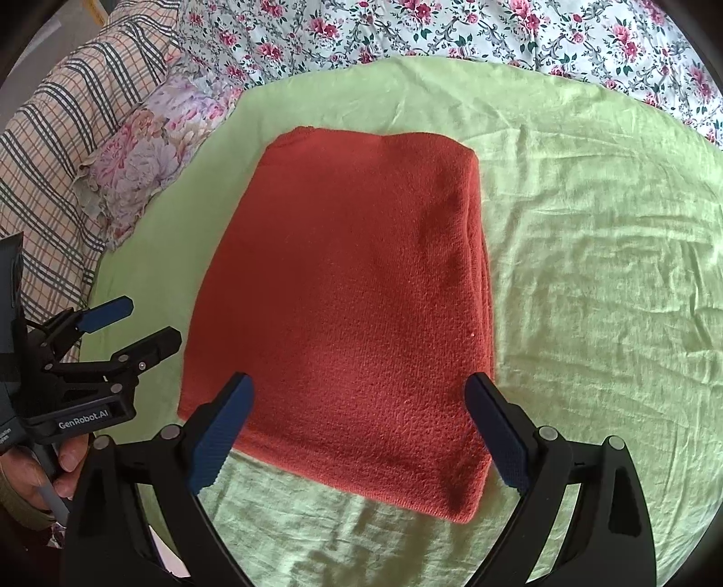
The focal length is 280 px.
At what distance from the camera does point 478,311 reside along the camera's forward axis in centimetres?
15.5

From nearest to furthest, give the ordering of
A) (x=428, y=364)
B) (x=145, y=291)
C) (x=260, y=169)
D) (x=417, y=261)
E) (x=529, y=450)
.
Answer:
(x=529, y=450) < (x=428, y=364) < (x=417, y=261) < (x=260, y=169) < (x=145, y=291)

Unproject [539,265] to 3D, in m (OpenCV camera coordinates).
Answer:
(0.140, -0.028, 0.186)

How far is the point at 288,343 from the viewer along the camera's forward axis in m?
0.175

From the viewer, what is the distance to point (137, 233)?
420 mm

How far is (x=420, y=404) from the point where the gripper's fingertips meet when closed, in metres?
0.038

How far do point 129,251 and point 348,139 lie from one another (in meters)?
0.472

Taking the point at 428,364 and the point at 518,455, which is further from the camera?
the point at 428,364

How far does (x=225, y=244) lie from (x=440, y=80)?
32.2 centimetres

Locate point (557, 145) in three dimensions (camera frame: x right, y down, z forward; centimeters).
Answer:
(20.0, -15.8, 19.9)

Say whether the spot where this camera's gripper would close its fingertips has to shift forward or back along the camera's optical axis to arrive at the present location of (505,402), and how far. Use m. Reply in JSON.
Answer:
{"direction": "back", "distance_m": 0.045}

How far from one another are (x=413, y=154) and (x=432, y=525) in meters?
0.282

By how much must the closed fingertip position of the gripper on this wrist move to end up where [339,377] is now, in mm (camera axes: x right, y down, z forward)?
(-14, 8, 30)

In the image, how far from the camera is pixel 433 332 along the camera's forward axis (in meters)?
0.156

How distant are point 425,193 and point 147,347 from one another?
0.725ft

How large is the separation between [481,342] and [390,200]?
0.126 meters

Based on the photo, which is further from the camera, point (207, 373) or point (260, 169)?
point (260, 169)

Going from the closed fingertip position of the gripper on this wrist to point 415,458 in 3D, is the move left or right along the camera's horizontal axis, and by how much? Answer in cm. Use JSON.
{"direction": "right", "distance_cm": 2.9}

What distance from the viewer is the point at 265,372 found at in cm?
17.5

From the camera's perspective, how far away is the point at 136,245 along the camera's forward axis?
0.403 meters

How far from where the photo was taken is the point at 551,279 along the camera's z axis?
6.98 inches

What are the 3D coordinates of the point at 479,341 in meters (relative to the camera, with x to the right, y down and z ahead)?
(0.067, 0.023, 0.147)

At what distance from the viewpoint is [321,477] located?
143 millimetres

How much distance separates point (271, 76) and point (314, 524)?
0.677 meters

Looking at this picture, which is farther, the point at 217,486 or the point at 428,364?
the point at 217,486

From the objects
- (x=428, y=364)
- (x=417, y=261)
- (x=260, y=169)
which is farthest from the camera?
(x=260, y=169)

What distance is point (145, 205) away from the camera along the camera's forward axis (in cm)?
45.4
